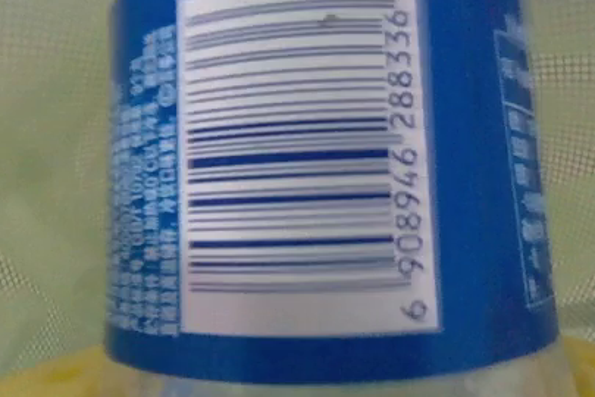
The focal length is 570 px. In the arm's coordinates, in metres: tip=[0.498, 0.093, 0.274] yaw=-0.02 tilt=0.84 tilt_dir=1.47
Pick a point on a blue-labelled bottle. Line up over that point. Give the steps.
Blue-labelled bottle: pixel (332, 161)
Where the gripper would land: (332, 369)
Offset right in the image ≈ -0.002 m
Offset up in the image ≈ 0.021 m
Image right, in the arm's axes = (cos(yaw), sin(yaw)) = (cos(-0.02), sin(-0.02)) = (1.000, -0.020)
Image up, in the arm's axes = (-sin(yaw), cos(yaw)) = (0.020, 1.000)
Move = offset right × image right + offset up × image up = -0.002 × (1.000, -0.020) + 0.021 × (0.020, 1.000) = (-0.002, 0.021) m
Goal = tip + move = (0.498, 0.093) + (-0.002, 0.021) = (0.496, 0.114) m
Length of the move = √((-0.002)² + 0.021²) = 0.021 m
Lined up to begin with (within 0.02 m)? 0.021 ≥ 0.02, so no
